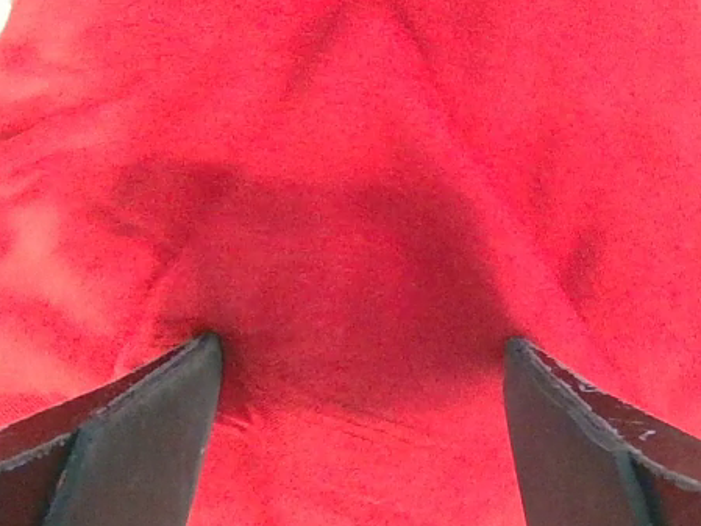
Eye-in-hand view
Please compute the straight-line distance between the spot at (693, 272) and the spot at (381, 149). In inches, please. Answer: The distance is about 3.2 inches.
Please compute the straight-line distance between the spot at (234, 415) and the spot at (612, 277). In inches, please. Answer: The distance is about 3.9 inches.
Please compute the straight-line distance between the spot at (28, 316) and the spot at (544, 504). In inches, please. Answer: The distance is about 4.7 inches.
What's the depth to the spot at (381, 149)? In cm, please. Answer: Maybe 13.0 centimetres.
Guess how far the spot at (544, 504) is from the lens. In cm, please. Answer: Approximately 10.9 centimetres.
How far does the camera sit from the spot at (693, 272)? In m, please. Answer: Close to 0.141 metres.
